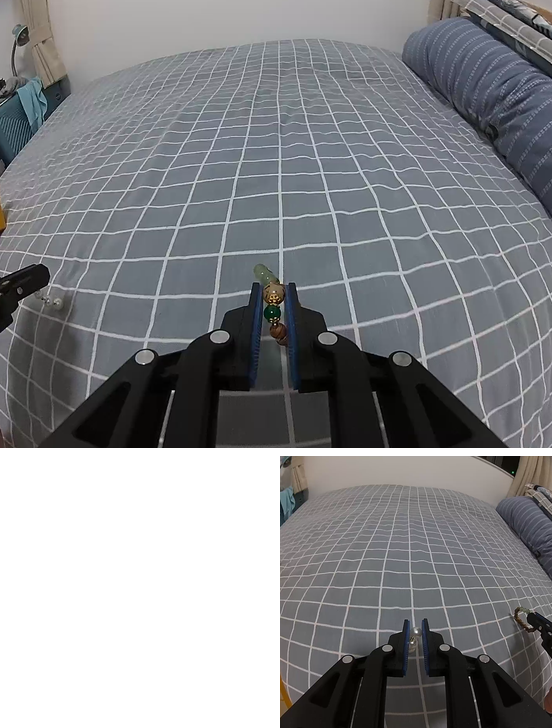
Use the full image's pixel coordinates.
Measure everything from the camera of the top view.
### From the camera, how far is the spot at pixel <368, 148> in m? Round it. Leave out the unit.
0.32

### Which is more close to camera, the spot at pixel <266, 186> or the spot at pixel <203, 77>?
spot at pixel <266, 186>

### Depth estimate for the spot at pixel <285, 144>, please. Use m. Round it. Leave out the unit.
0.32

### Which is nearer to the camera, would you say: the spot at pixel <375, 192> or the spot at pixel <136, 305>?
spot at pixel <136, 305>

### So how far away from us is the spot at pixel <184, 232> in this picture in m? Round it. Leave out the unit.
0.21

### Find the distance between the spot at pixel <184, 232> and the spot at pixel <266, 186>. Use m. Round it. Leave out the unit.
0.10

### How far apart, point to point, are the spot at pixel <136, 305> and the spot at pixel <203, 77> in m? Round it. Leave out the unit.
0.65

